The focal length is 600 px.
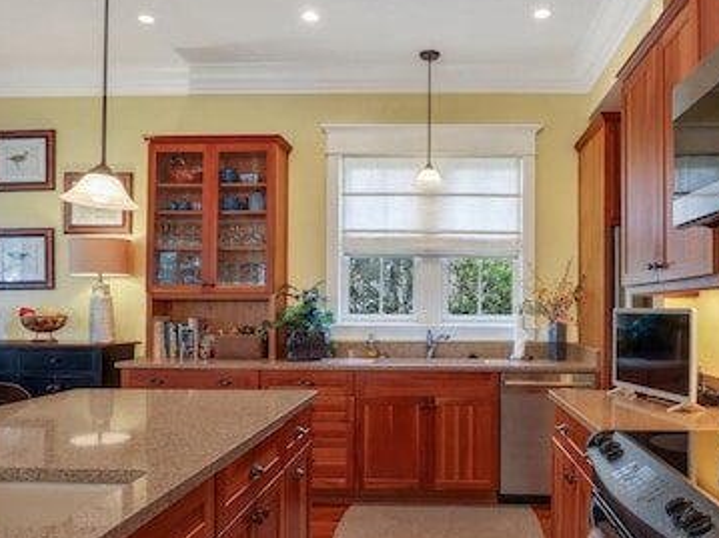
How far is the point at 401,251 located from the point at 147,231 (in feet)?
5.98

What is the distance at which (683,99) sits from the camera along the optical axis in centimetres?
164

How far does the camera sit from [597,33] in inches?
145

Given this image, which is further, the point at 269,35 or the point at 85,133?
the point at 85,133

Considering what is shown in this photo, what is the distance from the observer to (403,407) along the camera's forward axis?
146 inches

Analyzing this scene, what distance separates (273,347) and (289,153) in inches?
57.1

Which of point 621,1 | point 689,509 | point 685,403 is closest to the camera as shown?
point 689,509

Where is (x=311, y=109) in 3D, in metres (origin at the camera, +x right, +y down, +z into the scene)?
(-0.34, -1.19, 4.60)

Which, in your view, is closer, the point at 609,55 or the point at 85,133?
the point at 609,55

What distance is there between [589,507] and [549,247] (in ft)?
8.94

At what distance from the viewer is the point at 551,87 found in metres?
4.31

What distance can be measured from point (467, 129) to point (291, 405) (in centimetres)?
281

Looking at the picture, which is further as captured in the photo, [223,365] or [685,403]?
[223,365]

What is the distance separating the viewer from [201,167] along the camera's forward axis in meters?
4.49

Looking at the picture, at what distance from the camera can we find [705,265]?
1.79 m

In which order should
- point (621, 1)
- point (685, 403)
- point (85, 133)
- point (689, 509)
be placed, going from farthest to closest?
1. point (85, 133)
2. point (621, 1)
3. point (685, 403)
4. point (689, 509)

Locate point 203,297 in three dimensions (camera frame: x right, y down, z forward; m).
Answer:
(-1.08, 0.21, 4.36)

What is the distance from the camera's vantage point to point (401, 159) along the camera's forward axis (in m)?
4.48

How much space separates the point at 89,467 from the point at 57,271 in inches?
149

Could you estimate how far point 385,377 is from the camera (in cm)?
374

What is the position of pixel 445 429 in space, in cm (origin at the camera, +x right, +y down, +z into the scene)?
(55, 101, 366)

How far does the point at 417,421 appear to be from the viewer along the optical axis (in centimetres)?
370

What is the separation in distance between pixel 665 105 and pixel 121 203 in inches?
89.2
